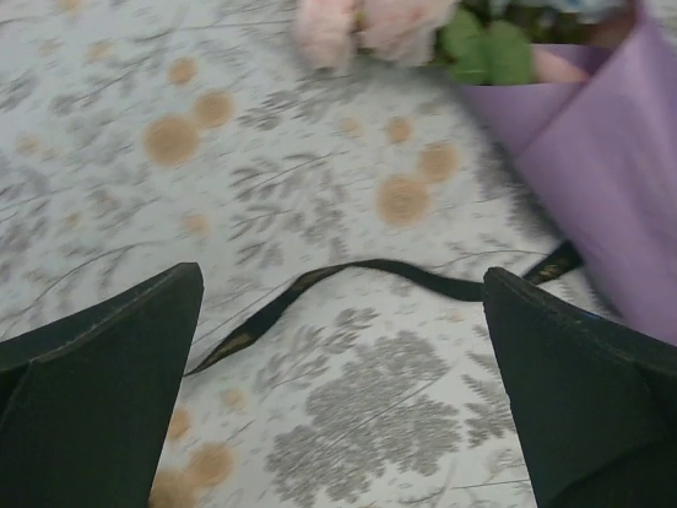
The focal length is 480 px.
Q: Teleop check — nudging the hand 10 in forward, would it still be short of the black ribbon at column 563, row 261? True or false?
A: false
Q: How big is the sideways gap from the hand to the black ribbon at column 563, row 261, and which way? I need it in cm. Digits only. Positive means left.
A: -16.7
